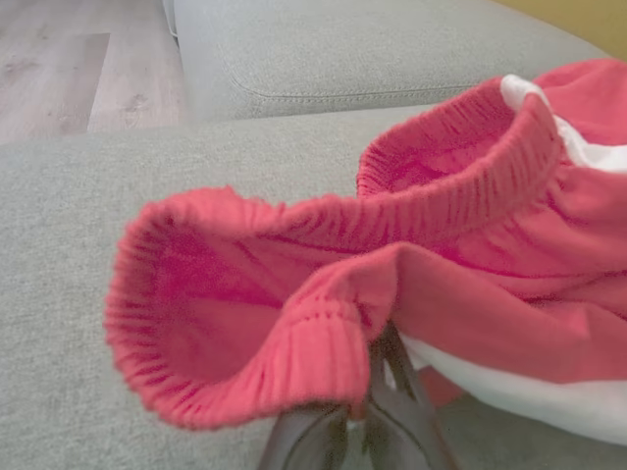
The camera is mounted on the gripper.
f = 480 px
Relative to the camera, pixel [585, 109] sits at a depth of 18 cm.
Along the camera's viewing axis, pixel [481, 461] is 12 cm out.
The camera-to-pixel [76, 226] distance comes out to 22 cm.
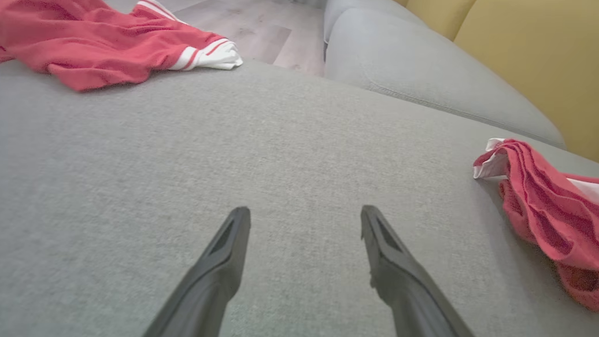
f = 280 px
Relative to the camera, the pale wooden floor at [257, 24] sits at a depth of 212 cm.
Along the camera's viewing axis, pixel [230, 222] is 9 cm out.
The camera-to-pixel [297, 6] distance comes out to 313 cm.
